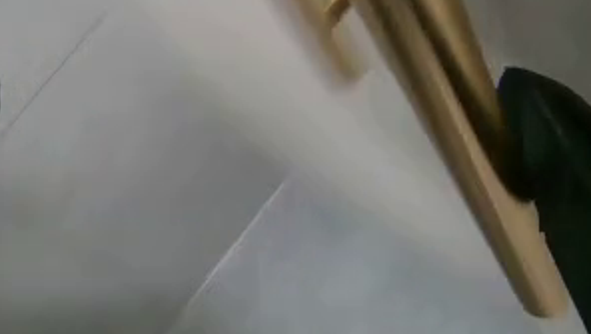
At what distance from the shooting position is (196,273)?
83.0 cm

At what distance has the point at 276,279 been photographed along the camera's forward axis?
82.8 centimetres

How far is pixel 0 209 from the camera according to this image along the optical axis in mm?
589

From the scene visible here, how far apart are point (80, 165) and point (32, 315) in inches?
7.68

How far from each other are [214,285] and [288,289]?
0.10 metres

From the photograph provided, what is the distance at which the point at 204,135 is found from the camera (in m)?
0.67

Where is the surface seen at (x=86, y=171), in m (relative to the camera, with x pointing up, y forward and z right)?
(-0.004, 0.617, -0.204)

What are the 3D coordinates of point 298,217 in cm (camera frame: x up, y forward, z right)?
(-6.2, 84.4, 0.0)

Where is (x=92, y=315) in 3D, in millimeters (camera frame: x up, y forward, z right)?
(-171, 742, -235)

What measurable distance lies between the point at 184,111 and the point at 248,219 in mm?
229

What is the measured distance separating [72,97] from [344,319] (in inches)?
16.04

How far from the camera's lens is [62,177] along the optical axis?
605mm

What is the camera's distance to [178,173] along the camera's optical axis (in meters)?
0.69

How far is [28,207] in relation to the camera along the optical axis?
1.992 feet

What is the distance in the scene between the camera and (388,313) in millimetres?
755

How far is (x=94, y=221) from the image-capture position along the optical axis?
670 millimetres
